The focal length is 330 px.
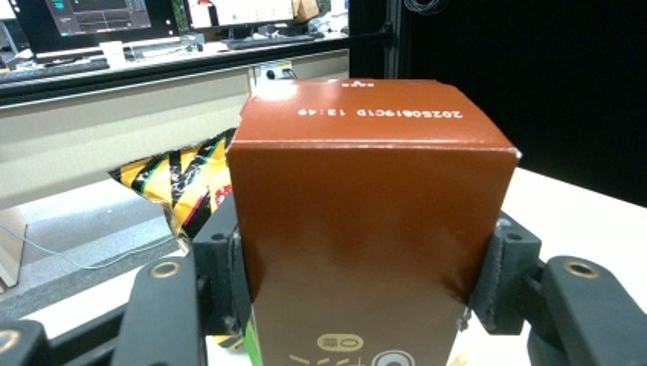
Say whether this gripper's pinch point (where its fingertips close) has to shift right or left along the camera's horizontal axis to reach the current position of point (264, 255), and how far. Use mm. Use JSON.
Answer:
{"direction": "left", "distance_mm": 23}

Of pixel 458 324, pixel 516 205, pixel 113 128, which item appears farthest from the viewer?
pixel 113 128

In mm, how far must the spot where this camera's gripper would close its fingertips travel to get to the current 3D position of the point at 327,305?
39

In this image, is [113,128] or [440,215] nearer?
[440,215]

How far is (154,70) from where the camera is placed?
0.89 metres

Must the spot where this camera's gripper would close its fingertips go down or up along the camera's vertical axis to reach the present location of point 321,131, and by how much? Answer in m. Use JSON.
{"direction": "up", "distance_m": 0.018}

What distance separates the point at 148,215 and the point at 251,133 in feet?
6.24

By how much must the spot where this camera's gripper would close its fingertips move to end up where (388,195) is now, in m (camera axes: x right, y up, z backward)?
(0.004, 0.005, 0.046)

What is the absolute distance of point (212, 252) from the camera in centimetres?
7.2

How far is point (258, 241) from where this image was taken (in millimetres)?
74

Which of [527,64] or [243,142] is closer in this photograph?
[243,142]

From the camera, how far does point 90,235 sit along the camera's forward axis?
159.7cm

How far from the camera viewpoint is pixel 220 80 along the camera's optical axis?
4.938 feet

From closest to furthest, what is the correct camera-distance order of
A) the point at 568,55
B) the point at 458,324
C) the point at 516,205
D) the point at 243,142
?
the point at 243,142 < the point at 458,324 < the point at 516,205 < the point at 568,55

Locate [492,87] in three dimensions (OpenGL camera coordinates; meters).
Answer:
(0.610, 0.346, -1.189)

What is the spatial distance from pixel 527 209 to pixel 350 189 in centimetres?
51.8

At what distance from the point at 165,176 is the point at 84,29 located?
1.66 m

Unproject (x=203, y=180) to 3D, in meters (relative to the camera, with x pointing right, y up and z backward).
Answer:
(-0.092, 0.002, -0.254)

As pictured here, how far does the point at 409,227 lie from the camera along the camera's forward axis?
72 millimetres

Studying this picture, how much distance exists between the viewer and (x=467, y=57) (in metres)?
1.22

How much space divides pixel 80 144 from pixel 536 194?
1504 millimetres

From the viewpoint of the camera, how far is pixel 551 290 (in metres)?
0.06

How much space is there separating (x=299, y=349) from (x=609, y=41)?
1.22m

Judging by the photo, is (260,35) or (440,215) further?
(260,35)

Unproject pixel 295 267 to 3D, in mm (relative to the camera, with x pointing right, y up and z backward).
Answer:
(-7, -20, -77)

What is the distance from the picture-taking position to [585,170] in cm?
105.0

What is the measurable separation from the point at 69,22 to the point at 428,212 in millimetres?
1870
